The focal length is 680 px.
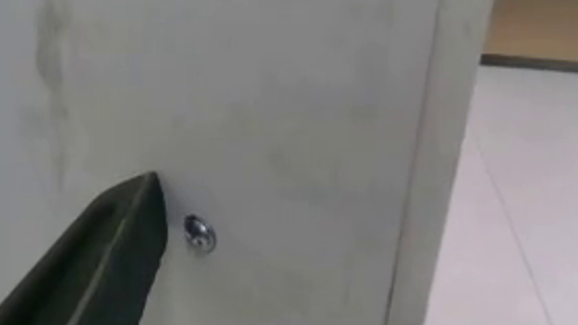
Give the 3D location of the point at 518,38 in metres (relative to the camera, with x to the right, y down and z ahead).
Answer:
(0.660, -0.357, 1.937)

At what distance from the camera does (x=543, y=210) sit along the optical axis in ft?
4.192

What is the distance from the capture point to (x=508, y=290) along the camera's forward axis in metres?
1.059

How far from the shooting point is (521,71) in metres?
1.880

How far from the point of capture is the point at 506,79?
5.896ft

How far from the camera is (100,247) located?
0.106 metres

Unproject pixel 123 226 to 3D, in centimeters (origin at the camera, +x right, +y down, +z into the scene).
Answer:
(-2.6, 1.0, 11.1)

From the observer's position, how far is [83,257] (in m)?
0.104

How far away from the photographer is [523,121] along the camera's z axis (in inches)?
63.09

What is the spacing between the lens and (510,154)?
4.772 feet
